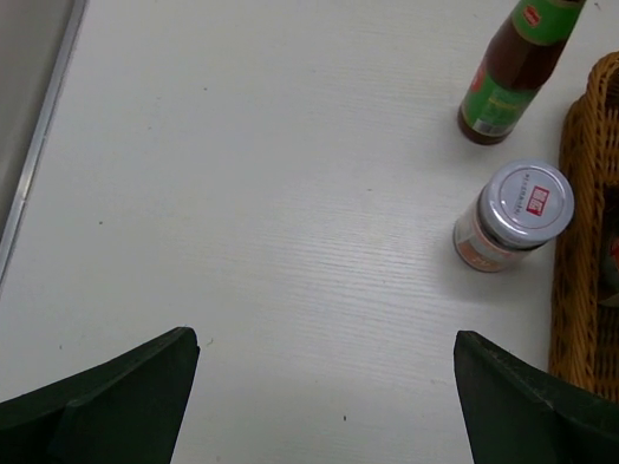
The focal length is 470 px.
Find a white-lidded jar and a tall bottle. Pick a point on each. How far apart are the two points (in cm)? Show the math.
White-lidded jar: at (522, 209), depth ≈ 31.8 cm
Tall bottle: at (522, 53), depth ≈ 31.9 cm
Gap in the image plane ≈ 10.9 cm
Depth gap = 31.9 - 31.8 = 0.1 cm
Total distance = sqrt(gap in the image plane^2 + depth gap^2) = sqrt(10.9^2 + 0.1^2) = 10.9 cm
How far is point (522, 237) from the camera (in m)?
0.316
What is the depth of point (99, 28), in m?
0.452
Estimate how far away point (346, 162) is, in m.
0.425
